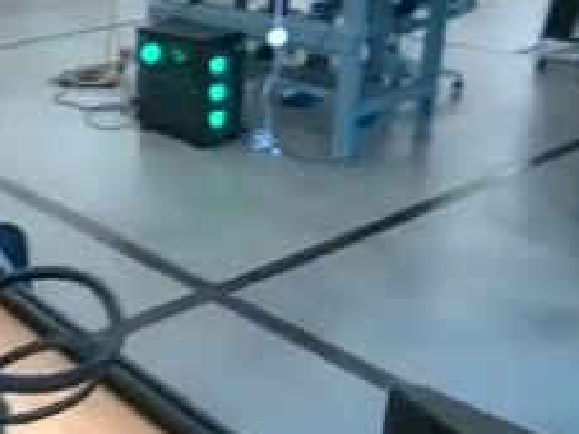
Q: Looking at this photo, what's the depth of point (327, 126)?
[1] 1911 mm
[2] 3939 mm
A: [2] 3939 mm
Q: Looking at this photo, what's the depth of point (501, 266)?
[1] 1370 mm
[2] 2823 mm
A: [2] 2823 mm
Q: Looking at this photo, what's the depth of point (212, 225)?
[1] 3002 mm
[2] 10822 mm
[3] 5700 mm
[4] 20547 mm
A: [1] 3002 mm
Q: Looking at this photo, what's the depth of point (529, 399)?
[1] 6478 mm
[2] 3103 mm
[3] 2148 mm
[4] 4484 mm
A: [3] 2148 mm
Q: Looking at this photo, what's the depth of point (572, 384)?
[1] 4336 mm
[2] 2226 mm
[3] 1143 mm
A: [2] 2226 mm
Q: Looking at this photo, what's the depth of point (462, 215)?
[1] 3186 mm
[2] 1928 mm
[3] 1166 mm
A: [1] 3186 mm
